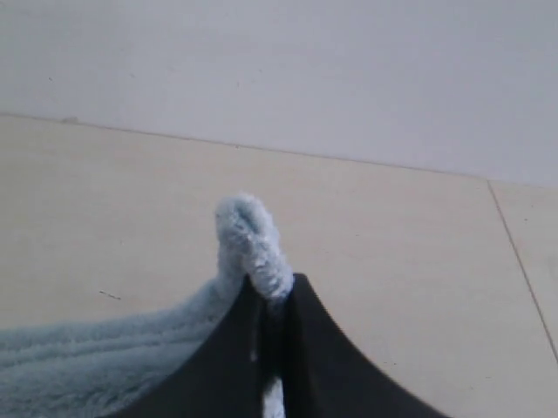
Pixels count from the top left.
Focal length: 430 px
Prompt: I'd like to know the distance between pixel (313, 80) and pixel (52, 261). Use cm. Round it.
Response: 35

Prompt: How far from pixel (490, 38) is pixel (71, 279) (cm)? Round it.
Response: 50

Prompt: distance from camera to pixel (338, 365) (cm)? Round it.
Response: 7

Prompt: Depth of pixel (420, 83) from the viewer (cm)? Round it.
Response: 51

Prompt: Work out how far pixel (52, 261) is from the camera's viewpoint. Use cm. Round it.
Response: 45

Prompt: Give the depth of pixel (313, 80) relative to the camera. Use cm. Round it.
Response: 51

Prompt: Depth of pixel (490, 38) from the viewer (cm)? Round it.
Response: 46

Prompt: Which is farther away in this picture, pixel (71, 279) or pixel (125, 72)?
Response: pixel (125, 72)

